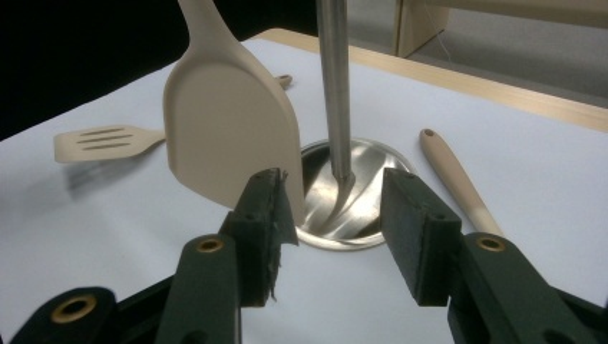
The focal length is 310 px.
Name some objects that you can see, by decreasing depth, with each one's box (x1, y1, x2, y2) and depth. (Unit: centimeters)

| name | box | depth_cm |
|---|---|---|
| beige spatula | [53, 125, 165, 163] | 36.5 |
| beige spatula | [420, 129, 505, 236] | 30.9 |
| metal ladle | [297, 0, 413, 251] | 29.4 |

